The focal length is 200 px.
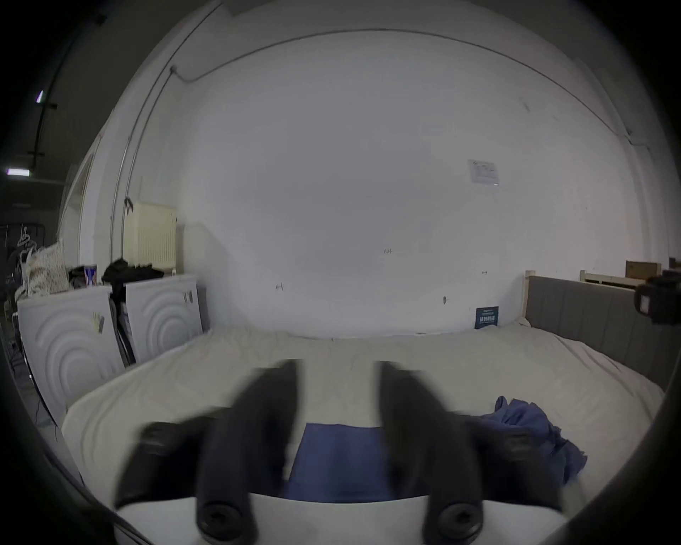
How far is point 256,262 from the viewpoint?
1.212 m

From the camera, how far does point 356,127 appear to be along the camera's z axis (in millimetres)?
1061

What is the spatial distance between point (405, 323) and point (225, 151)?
174.1 cm

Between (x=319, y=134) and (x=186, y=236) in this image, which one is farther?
(x=186, y=236)

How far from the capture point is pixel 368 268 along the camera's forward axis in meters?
1.121

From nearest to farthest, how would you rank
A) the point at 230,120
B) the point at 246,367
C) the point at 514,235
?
the point at 246,367 → the point at 514,235 → the point at 230,120

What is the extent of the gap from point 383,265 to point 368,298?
0.204 meters

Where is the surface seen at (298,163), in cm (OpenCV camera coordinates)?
(-26.3, -69.1, 112.7)

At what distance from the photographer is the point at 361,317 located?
3.742 feet

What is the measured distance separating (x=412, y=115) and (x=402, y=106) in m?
0.105

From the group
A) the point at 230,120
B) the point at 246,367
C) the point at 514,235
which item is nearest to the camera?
the point at 246,367

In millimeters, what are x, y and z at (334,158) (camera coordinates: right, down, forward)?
(-40, -697, 1098)

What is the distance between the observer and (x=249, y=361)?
725 millimetres

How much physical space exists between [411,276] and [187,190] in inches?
71.32

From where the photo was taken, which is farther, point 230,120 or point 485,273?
point 230,120

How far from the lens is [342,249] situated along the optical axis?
1134 mm

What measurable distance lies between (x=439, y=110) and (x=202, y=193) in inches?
72.11

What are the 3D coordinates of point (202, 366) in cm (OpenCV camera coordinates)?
(-55.0, 36.9, 62.7)

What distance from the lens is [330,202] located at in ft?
3.686

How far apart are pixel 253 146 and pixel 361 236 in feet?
3.306

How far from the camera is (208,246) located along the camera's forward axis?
4.139ft

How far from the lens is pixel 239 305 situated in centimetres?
125.1

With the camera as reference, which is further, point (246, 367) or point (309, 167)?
point (309, 167)
